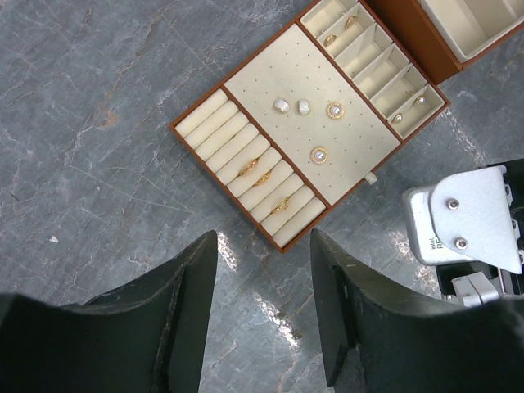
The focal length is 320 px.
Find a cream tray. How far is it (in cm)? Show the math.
Location: (255, 147)
Edge pixels: (225, 190), (396, 41)
Size in the image = sqrt((396 - 225)^2 + (190 - 41)^2) = 227 px
Actual size ≈ 21.0 cm
Depth = focal length * actual size / size in the image = 320 * 21.0 / 227 = 29.6 cm
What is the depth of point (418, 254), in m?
0.165
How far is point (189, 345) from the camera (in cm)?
9.8
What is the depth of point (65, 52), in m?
0.305
